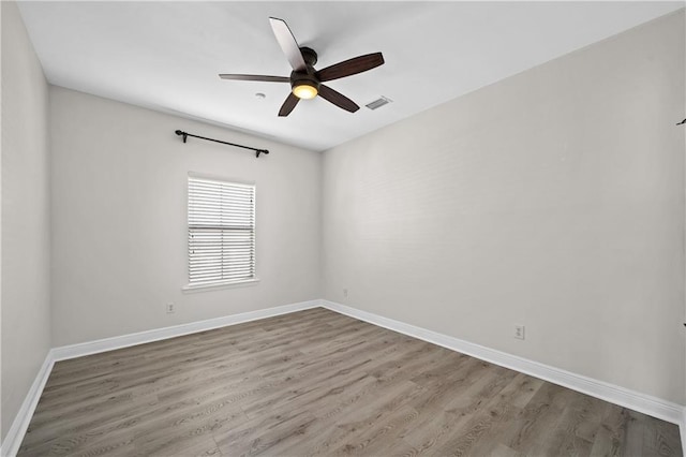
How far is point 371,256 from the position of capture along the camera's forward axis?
425cm

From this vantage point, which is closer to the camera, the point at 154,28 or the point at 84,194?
the point at 154,28

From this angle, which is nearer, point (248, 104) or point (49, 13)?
point (49, 13)

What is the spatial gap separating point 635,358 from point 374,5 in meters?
3.10

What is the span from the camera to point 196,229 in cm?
384

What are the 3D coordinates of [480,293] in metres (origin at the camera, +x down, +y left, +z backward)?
(0.67, -1.42, -2.99)

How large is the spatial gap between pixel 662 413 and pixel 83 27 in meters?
4.93

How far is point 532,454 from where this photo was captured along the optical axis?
1667mm

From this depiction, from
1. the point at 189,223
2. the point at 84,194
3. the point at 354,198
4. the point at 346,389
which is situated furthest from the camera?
the point at 354,198

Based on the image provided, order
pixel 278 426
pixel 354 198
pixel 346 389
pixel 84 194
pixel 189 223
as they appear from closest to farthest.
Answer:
pixel 278 426, pixel 346 389, pixel 84 194, pixel 189 223, pixel 354 198

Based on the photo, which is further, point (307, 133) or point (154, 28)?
point (307, 133)

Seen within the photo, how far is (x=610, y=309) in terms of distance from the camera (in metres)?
2.21

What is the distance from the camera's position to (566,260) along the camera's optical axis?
7.99ft

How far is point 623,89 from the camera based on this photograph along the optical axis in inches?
86.1

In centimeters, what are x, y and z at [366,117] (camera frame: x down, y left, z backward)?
(-142, -30, -371)

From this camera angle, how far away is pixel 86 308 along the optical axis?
3061 mm

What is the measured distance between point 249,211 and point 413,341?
291 centimetres

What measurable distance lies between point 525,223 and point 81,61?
4209 mm

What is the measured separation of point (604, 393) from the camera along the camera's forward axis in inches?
87.1

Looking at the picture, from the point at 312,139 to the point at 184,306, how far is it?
296cm

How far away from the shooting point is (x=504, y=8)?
77.0 inches

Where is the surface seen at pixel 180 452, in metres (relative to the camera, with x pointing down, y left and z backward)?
(1.29, 0.94, -1.67)

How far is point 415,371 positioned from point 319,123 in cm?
314
